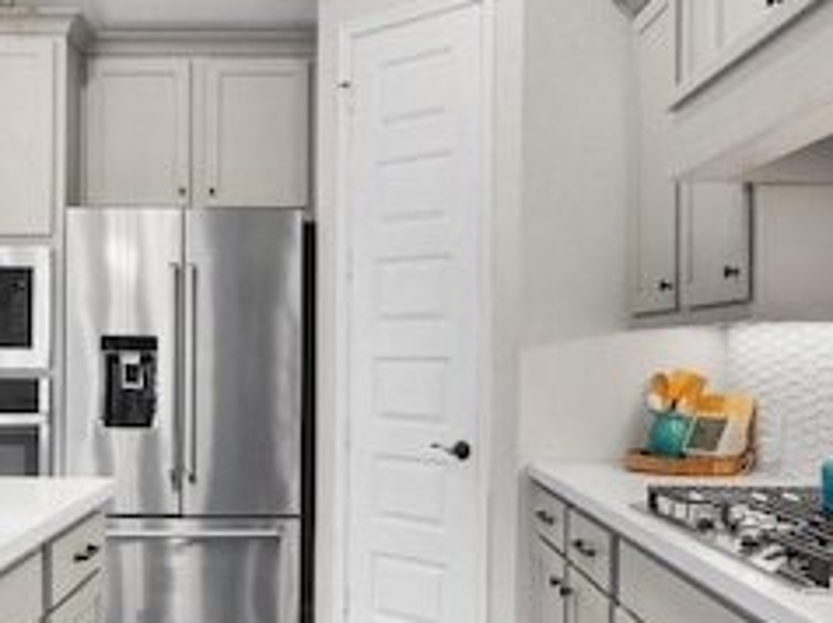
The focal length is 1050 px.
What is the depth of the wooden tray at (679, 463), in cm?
292.3
